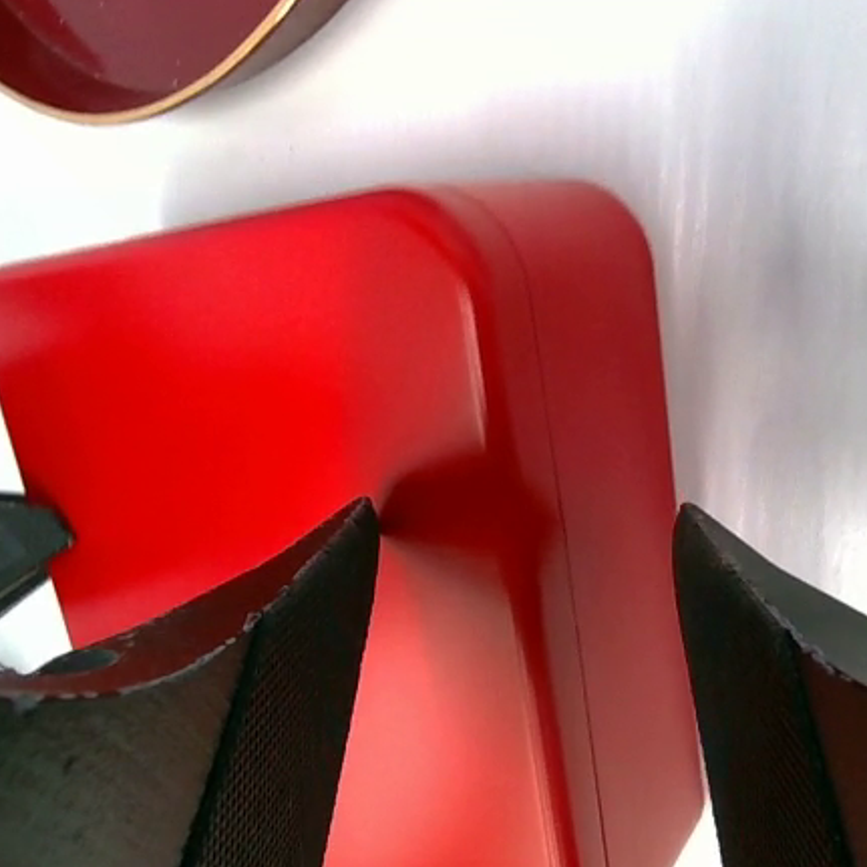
[INFO] the glossy red plate seen at (95, 31) L/R of the fingertips: left
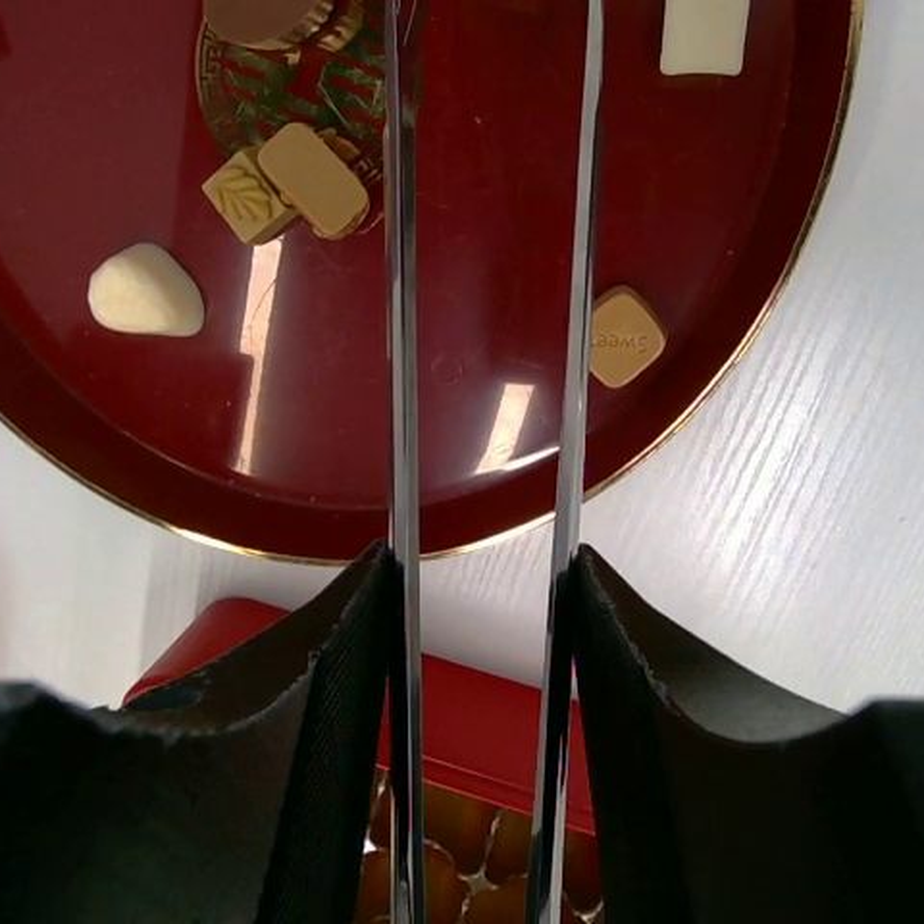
[INFO] the round red plate seen at (51, 154) L/R of the fingertips: left
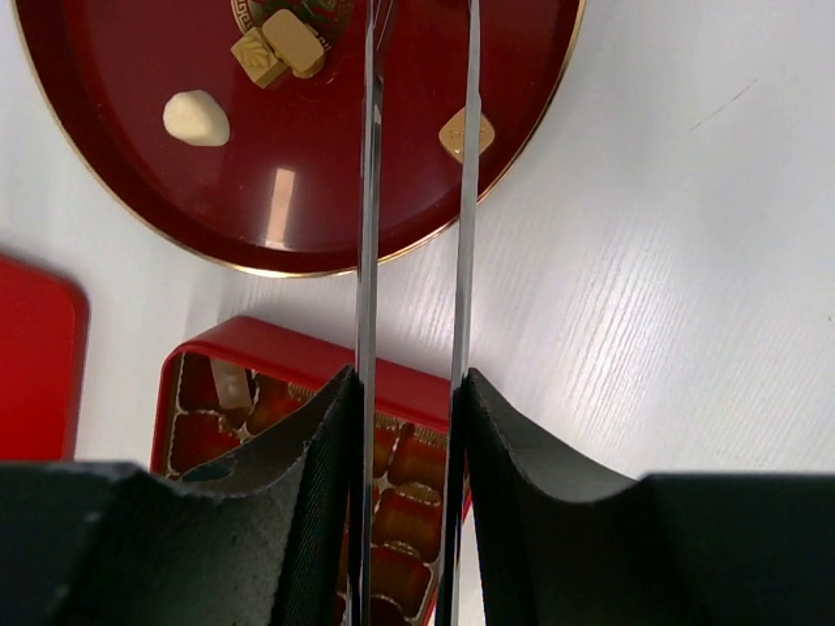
[INFO] the round red plate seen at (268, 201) L/R of the fingertips: left
